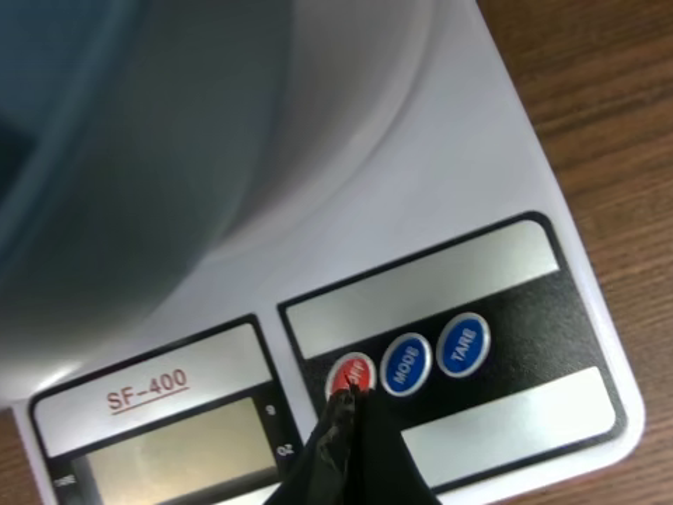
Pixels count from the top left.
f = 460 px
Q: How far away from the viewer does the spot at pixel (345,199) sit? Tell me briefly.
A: Looks like 112 mm.
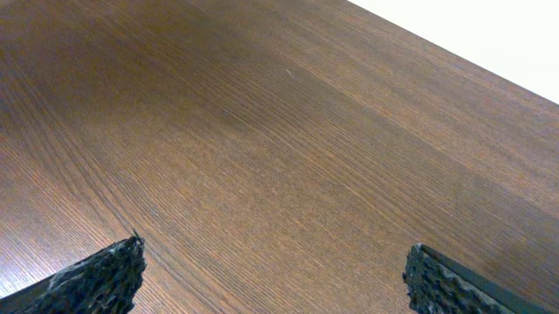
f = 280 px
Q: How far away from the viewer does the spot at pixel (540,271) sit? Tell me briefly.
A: Looks like 264 mm.
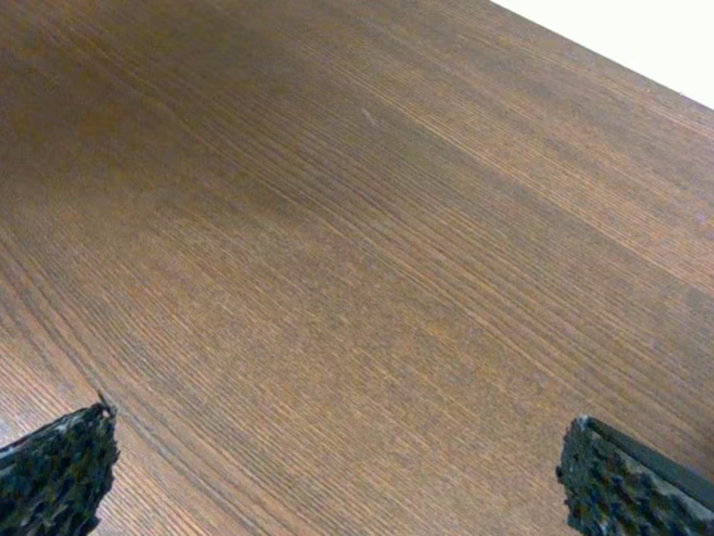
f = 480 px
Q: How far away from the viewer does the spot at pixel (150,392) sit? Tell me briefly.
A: Looks like 270 mm.
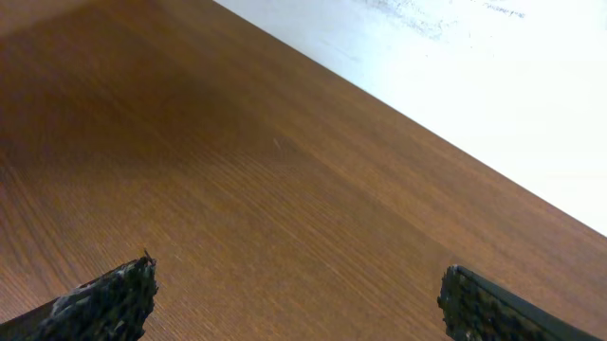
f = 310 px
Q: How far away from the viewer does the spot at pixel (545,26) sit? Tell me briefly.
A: Looks like 288 mm.
